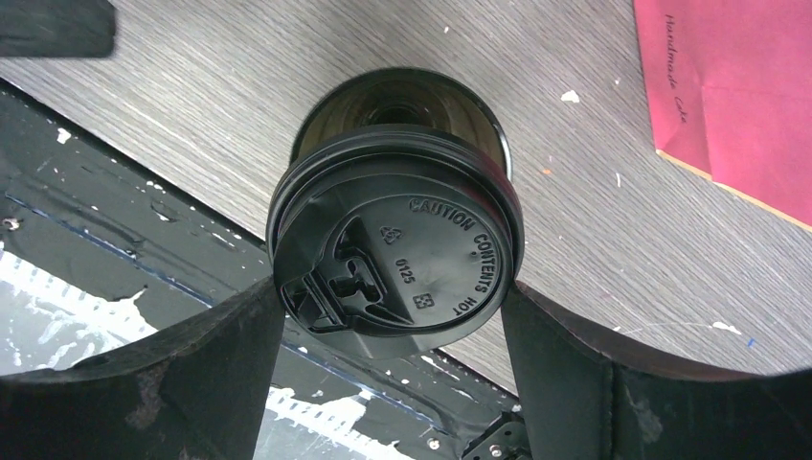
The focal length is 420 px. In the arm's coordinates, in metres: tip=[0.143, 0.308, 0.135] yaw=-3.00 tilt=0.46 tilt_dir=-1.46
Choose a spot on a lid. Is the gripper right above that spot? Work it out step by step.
Lid: pixel (395, 237)
Where the gripper would land: (392, 285)
Error right in the picture ≈ 0.002 m
Error up in the picture ≈ 0.026 m
Picture right, in the arm's axes = (cos(yaw), sin(yaw)) = (cos(-3.00), sin(-3.00)) = (-0.990, -0.141)
Picture up, in the arm's axes = (-sin(yaw), cos(yaw)) = (0.141, -0.990)
Move = error right × picture right + error up × picture up = 0.002 × (-0.990, -0.141) + 0.026 × (0.141, -0.990) = (0.002, -0.026) m
Target = tip + move = (0.143, 0.308) + (0.002, -0.026) = (0.145, 0.282) m
Length of the move = √(0.002² + (-0.026)²) = 0.026 m
Lined up (within 0.02 m)? 0.026 ≥ 0.02, so no
